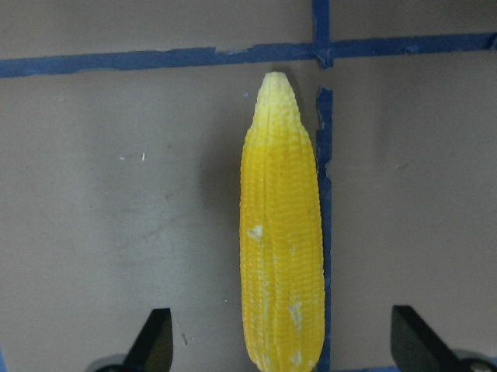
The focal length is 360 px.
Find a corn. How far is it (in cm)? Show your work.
Position in the image: (280, 217)
Edge pixels: (240, 224), (320, 220)
Apparent size = √((320 - 240)² + (224 - 220)²) = 80 px
True size ≈ 4.5 cm
Depth = focal length × true size / apparent size = 360 × 4.5 / 80 = 20.2 cm
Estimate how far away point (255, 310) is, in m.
0.206
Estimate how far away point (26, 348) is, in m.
0.258
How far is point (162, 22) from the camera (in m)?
0.201
